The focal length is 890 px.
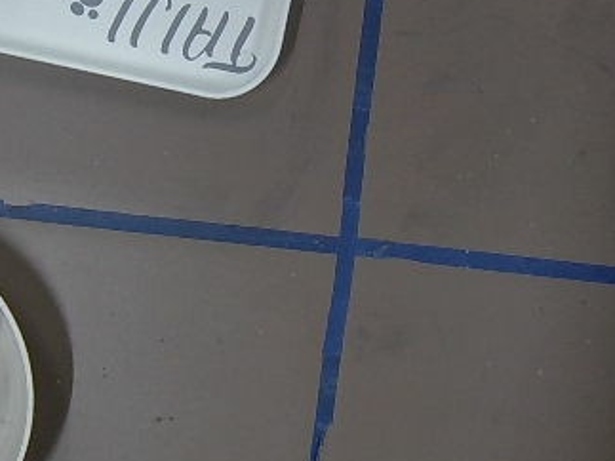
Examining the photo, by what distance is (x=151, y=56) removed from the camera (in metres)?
0.47

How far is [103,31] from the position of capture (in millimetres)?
473

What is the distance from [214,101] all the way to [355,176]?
0.286 feet

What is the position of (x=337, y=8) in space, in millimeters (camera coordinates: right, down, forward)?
(16, -120, 476)

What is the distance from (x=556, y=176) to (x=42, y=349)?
0.30m

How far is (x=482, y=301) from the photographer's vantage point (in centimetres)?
49.8

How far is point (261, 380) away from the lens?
502 millimetres

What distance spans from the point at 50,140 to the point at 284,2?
0.15 m

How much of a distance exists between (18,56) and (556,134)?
0.29 metres

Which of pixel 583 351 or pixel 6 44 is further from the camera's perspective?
pixel 583 351

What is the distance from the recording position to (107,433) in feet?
1.66

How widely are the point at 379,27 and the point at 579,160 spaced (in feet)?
0.44

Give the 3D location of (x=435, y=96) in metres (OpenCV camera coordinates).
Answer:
(0.070, -0.074, 0.483)

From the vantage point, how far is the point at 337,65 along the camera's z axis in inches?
18.91

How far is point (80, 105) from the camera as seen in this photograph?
480mm

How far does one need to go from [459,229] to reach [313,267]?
8.4 cm

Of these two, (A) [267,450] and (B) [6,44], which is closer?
(B) [6,44]

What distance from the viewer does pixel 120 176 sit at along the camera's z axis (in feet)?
1.59

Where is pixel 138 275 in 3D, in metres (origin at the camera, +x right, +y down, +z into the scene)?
(-0.094, 0.025, 0.493)

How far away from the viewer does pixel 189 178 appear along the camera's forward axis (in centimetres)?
48.6
